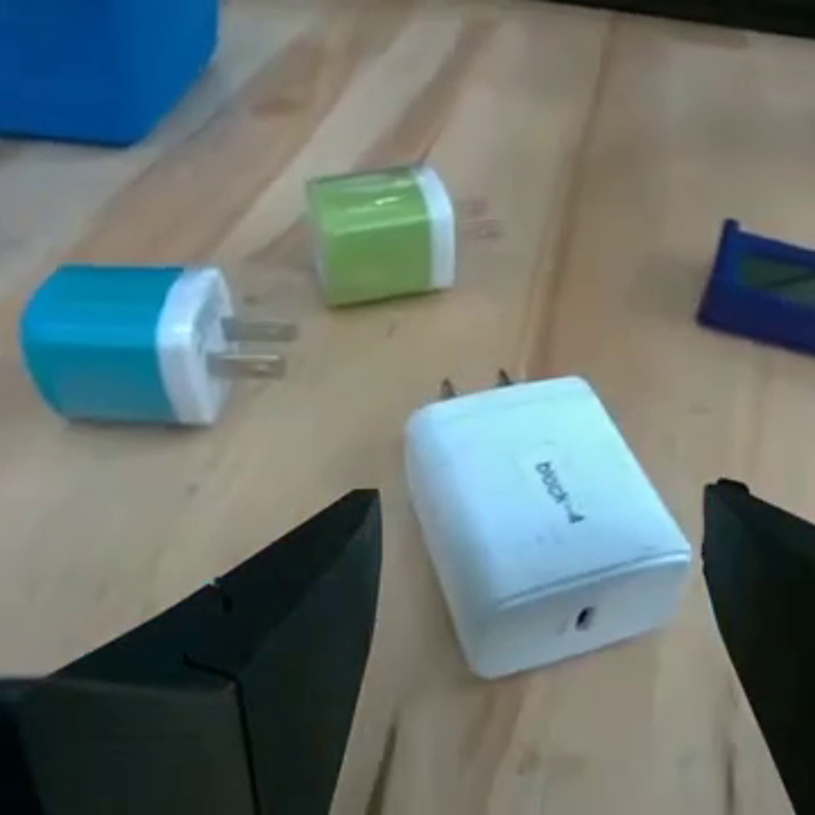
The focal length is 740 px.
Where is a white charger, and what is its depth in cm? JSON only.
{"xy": [560, 546], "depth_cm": 11.7}
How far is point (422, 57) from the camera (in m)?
0.33
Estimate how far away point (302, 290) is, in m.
0.20
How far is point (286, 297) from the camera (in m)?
0.20
